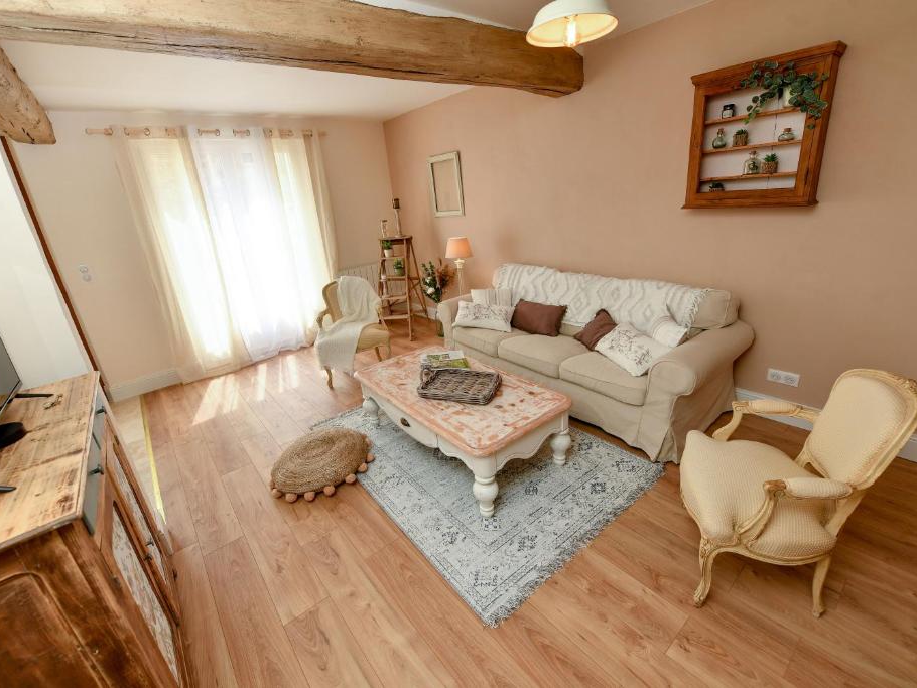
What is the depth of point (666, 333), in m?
2.582
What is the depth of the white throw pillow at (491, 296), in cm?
374.4
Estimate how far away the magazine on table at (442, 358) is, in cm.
277.5
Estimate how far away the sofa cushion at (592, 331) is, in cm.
295.7
